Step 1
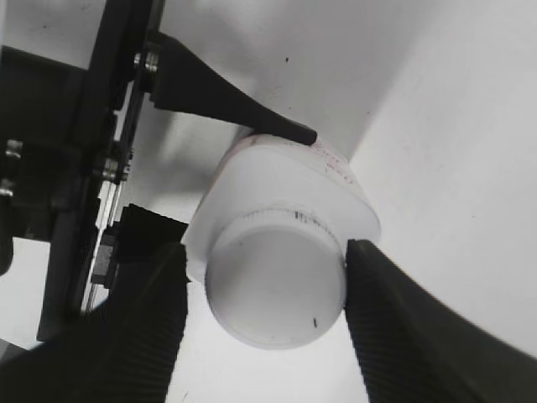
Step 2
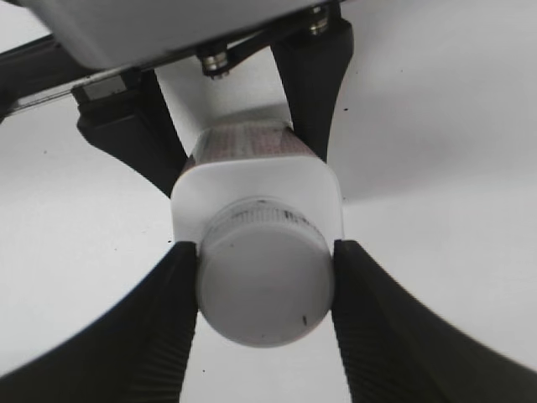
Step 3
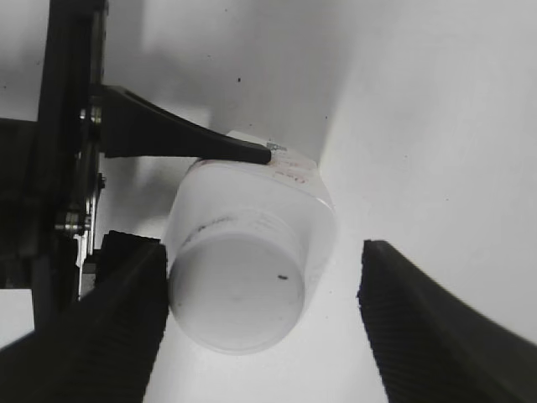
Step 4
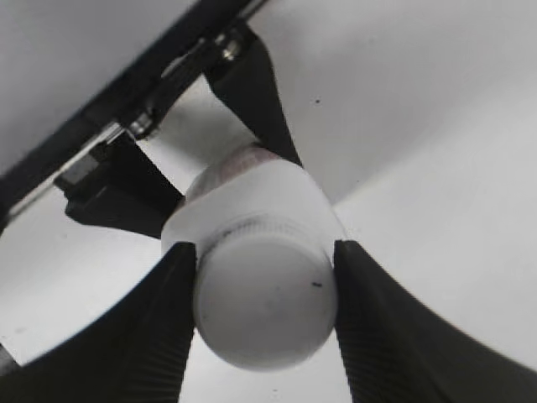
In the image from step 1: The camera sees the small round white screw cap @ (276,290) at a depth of 11.1 cm.
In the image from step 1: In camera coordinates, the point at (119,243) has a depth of 15.8 cm.
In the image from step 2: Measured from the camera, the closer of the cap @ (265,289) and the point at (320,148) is the cap @ (265,289).
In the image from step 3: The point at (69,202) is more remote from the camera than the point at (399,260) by 4.3 cm.
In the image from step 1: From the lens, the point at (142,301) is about 8.5 cm away.
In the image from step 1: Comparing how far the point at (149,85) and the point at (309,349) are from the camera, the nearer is the point at (149,85).
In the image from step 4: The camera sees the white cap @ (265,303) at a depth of 11.0 cm.
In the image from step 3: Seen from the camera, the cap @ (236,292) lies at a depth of 11.9 cm.
